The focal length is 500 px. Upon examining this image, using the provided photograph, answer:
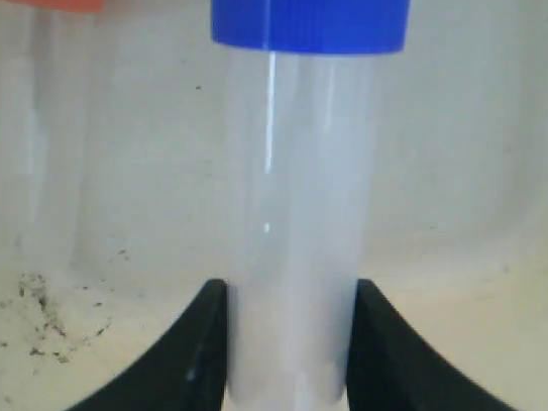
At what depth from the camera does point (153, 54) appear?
17.1 centimetres

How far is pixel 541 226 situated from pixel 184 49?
15.7cm

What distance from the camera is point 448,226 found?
202mm

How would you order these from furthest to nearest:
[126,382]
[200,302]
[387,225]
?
[387,225]
[200,302]
[126,382]

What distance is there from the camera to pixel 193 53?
17.2cm

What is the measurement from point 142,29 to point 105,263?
92 millimetres

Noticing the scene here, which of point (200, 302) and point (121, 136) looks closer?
point (200, 302)

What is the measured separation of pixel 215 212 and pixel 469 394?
0.138 meters

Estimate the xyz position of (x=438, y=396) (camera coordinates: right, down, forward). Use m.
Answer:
(0.022, 0.026, 0.068)

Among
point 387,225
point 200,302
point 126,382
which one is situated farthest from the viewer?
point 387,225

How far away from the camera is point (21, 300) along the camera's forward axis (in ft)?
0.654

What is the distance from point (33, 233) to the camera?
19.5 cm

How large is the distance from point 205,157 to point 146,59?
0.040m

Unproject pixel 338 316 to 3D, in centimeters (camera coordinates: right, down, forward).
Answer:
(1.3, 2.2, 9.9)

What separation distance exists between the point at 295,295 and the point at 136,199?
11.4 centimetres

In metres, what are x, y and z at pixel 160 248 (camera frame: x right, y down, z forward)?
(-0.045, 0.017, 0.201)

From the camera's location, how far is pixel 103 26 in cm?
16.7

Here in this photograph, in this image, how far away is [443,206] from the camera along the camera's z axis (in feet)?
0.651

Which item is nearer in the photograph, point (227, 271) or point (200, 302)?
point (200, 302)

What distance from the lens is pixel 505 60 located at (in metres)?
0.176

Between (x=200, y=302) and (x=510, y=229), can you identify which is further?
(x=510, y=229)

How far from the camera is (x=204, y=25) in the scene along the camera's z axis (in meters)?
0.168

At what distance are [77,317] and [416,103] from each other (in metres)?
0.161
